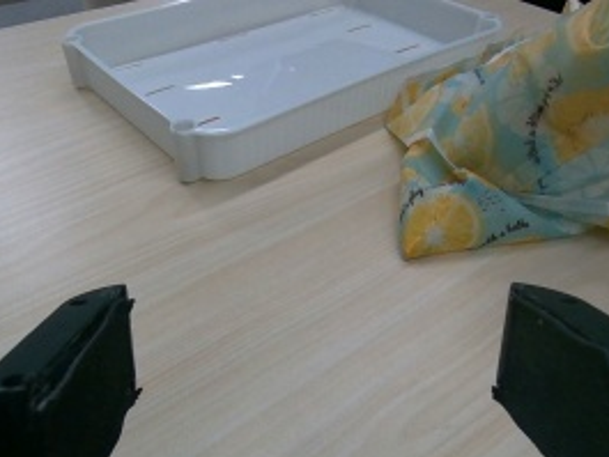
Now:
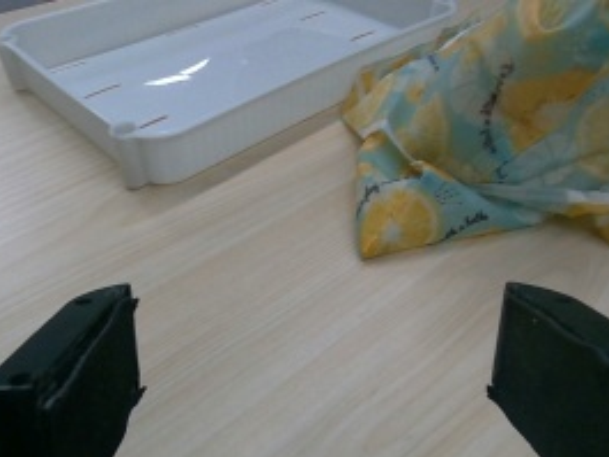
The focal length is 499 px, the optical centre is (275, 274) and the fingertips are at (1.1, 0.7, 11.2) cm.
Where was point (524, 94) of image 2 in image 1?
[571, 107]
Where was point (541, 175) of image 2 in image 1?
[582, 187]
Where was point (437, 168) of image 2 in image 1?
[481, 176]
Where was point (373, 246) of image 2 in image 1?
[416, 247]
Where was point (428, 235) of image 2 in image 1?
[470, 239]
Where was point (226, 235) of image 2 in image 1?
[274, 230]
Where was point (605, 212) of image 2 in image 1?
out of view
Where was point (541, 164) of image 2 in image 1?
[583, 176]
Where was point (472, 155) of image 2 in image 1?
[516, 164]
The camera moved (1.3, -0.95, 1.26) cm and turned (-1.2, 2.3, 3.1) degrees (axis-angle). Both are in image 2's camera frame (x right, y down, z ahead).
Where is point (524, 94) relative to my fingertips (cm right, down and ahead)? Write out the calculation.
Same point in image 1: (571, 107)
Lens distortion: small
Without the rotation = (571, 107) rotated by (1.2, -2.3, -3.1) degrees = (537, 84)
Shift in x = 537 − 524 = 13 px
Pixels from centre = 537 − 275 = 262 px
Depth = (focal length × move right − pixels from centre × move ahead) ÷ shift = (499 × 1.3 − 262 × 1.26) ÷ 13 = (648.7 − 330.12) ÷ 13 = 318.58 ÷ 13 = 24.5 cm
Right of the camera ≈ 12.4 cm
Down from the camera ≈ -8.9 cm
From the fingertips = (right, down, depth) − fingertips = (12.4, -8.9, 24.5) − (1.1, 0.7, 11.2) = (11.3, -9.6, 13.3) cm
Would the fingertips close on that exact spot? no
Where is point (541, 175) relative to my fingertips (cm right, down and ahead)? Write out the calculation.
Same point in image 1: (582, 187)
Lens distortion: small
Without the rotation = (582, 187) rotated by (1.2, -2.3, -3.1) degrees = (551, 163)
Shift in y = 163 − 175 = -12 px
Pixels from centre = 163 − 274 = -111 px
Depth = (focal length × move down − pixels from centre × move ahead) ÷ shift = (499 × (-0.95) − (-111) × 1.26) ÷ (-12) = (-474.05 − (-139.86)) ÷ (-12) = -334.19 ÷ (-12) = 27.8 cm
Right of the camera = (x − centre x) × depth ÷ focal length = (541 − 275) × 27.8 ÷ 499 = 14.8 cm
Down from the camera = (y − centre y) × depth ÷ focal length = (175 − 274) × 27.8 ÷ 499 = -5.5 cm
From the fingertips = (right, down, depth) − fingertips = (14.8, -5.5, 27.8) − (1.1, 0.7, 11.2) = (13.7, -6.2, 16.6) cm
Would the fingertips close on that exact spot? no
